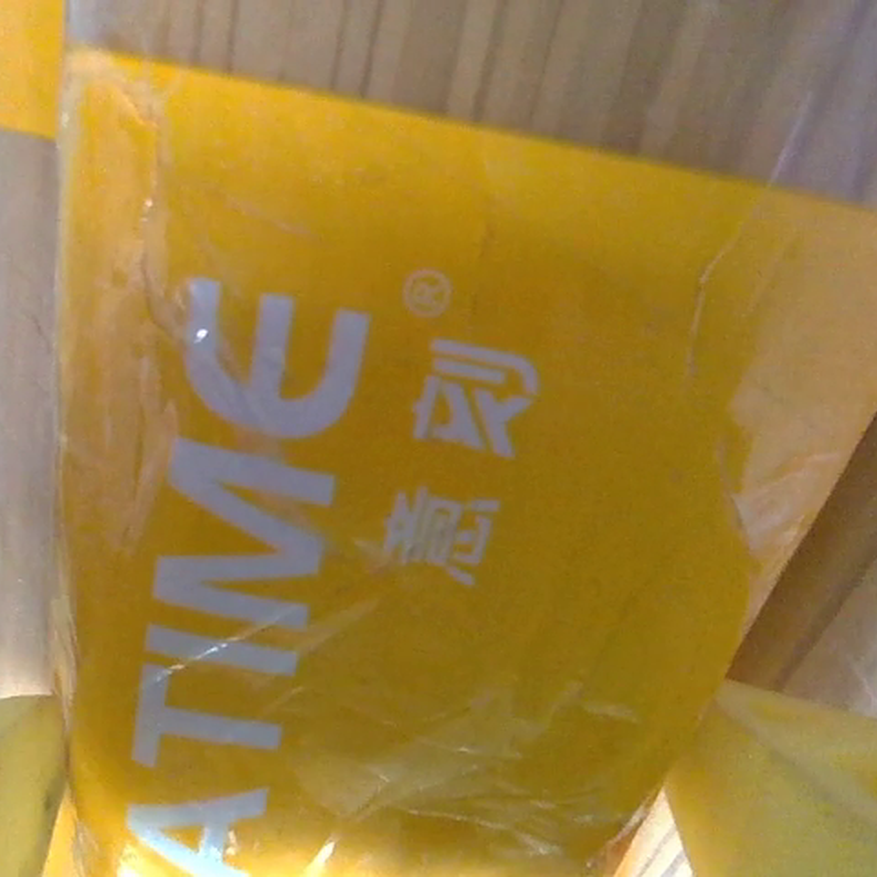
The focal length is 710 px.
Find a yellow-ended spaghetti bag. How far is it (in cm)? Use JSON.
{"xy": [455, 419], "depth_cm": 6.0}
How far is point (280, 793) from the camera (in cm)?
7.5
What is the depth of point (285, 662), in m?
0.069
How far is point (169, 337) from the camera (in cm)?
6.0
